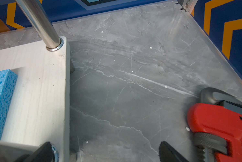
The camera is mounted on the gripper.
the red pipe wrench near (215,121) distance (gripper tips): 15.3cm
